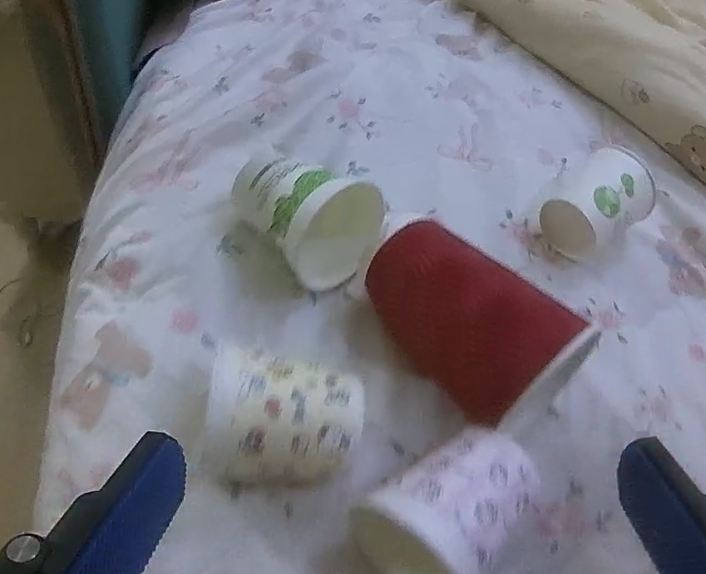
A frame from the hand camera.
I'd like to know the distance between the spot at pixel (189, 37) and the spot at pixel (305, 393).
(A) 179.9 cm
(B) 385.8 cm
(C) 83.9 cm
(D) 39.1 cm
(D)
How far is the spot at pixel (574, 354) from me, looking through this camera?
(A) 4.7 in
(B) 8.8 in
(B)
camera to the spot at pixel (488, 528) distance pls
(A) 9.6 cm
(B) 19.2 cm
(B)
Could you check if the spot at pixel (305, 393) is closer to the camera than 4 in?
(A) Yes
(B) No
(B)
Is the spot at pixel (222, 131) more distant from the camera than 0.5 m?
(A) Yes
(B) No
(B)
